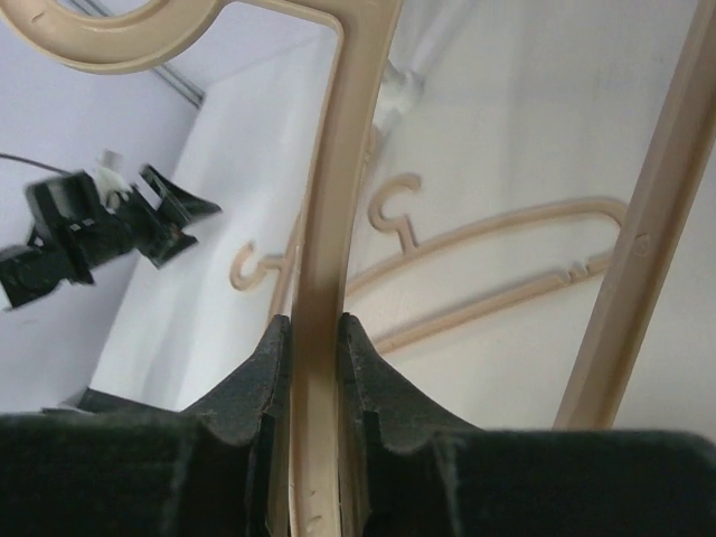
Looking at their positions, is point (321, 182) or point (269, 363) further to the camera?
point (321, 182)

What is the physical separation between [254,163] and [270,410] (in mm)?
795

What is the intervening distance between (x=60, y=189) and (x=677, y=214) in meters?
0.581

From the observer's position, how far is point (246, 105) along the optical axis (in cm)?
93.1

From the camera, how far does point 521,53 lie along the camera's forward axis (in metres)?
0.601

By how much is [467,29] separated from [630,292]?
602 millimetres

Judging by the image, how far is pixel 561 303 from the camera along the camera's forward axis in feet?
1.492

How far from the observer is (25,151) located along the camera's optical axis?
833 mm

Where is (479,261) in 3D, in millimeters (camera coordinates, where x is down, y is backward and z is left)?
(-8, -517, -126)

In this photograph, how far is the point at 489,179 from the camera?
55.2 cm

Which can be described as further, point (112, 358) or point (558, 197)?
point (112, 358)

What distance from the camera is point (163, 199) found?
632 mm

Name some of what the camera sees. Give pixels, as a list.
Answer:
- tan hanger (328, 223)

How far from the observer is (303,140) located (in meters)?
0.777

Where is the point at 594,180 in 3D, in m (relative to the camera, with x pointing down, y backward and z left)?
(-0.086, -0.486, -0.229)

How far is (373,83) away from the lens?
136 millimetres

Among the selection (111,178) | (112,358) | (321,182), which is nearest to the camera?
(321,182)

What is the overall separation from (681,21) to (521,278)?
30.6 cm
